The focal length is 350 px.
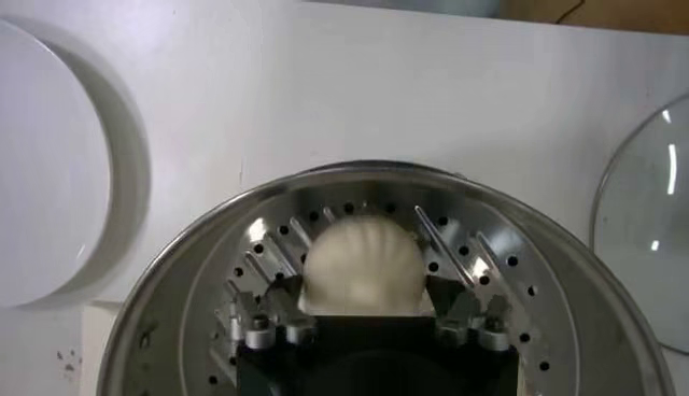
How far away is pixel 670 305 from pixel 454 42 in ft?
1.19

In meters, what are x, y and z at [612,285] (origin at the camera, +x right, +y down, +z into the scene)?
(0.123, 0.040, 0.163)

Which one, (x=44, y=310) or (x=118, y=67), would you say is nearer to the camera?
(x=118, y=67)

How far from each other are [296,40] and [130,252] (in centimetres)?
30.8

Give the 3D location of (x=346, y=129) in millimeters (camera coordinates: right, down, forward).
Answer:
(-3, -75, 378)

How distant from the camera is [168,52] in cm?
38.0

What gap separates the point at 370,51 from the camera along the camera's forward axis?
369 mm

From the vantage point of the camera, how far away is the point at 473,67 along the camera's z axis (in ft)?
1.20

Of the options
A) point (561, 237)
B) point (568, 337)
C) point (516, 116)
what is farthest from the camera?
point (516, 116)

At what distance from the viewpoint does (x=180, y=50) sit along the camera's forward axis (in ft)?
1.24

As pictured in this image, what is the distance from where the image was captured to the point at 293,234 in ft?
0.80

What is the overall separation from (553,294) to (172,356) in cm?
26.1

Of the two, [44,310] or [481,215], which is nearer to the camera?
[481,215]

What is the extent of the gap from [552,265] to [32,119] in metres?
0.53

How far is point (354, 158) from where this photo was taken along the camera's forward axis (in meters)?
0.38

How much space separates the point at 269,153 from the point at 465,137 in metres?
0.21

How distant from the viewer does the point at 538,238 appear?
220 millimetres

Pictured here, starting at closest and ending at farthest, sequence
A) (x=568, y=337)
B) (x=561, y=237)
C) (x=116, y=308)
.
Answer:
(x=561, y=237)
(x=116, y=308)
(x=568, y=337)

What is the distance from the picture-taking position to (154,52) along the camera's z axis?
0.38 metres

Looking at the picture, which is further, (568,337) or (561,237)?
(568,337)

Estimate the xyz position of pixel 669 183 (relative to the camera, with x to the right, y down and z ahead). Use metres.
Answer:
(0.330, -0.017, 0.360)

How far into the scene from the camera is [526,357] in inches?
9.58

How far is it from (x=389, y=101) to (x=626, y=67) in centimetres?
24.2
